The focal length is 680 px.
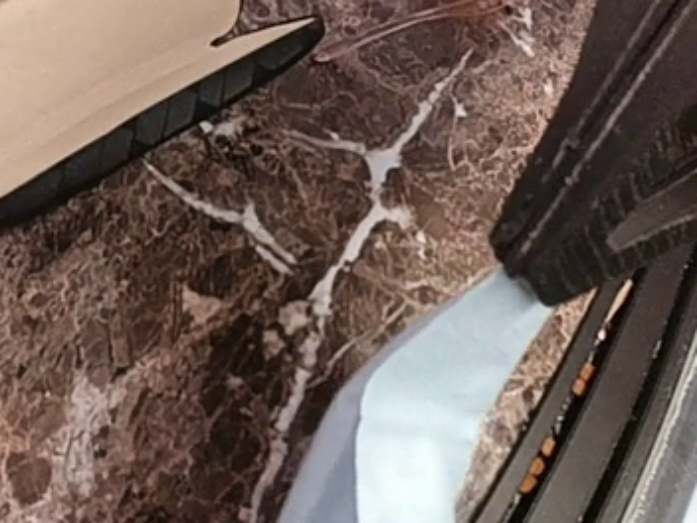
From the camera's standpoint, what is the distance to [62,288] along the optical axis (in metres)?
0.22

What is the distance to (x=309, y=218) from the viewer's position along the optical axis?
0.879 ft

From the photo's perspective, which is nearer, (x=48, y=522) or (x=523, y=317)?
(x=523, y=317)

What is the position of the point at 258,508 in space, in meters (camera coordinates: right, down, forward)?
(-0.030, 0.081, 0.213)

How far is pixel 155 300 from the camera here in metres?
0.23

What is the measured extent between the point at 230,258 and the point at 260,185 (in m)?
0.04

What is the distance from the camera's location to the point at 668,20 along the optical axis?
0.314 ft

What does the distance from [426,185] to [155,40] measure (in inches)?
5.17

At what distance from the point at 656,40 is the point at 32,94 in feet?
0.73

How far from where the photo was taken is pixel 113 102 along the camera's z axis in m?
0.25

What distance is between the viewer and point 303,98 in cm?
29.4

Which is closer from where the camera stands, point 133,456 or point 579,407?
point 133,456

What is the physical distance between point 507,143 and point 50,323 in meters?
0.22

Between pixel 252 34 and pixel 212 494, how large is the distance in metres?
0.19

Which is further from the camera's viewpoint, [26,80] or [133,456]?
[26,80]

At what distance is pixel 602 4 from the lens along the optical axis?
4.14 inches

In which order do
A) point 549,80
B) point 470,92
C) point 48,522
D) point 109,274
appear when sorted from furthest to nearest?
point 549,80 > point 470,92 > point 109,274 > point 48,522

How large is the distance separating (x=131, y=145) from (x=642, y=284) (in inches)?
9.53

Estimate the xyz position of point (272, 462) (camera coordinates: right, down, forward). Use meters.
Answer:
(-0.026, 0.068, 0.222)

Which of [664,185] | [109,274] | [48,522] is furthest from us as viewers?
[109,274]

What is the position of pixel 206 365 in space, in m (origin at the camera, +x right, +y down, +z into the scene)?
(-0.049, 0.036, 0.229)

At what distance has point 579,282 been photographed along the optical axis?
11.5cm

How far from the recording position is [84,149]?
0.630ft
